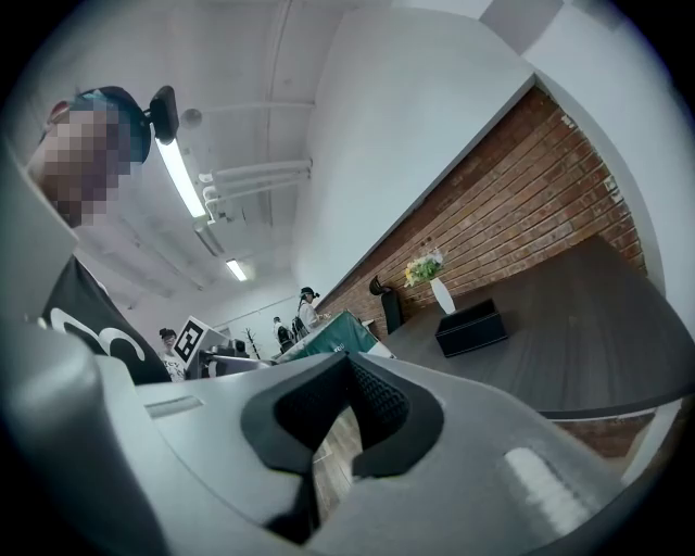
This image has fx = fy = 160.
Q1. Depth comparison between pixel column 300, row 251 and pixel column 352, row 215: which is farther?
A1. Pixel column 300, row 251

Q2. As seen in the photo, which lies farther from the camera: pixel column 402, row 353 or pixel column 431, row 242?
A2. Pixel column 431, row 242

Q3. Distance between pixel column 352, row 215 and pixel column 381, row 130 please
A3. 759 mm

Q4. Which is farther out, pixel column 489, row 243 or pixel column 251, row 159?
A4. Pixel column 251, row 159

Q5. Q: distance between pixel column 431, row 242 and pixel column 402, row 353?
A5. 765 mm

